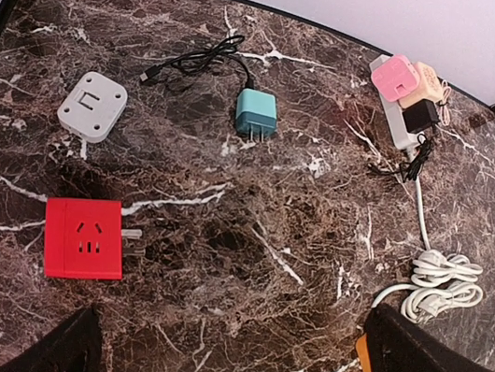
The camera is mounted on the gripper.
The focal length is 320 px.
Q1. how far to the red plug at (83, 228) from the fingertips
A1. 164 millimeters.

Q2. how far to the socket at (93, 106) from the fingertips
A2. 262 millimeters.

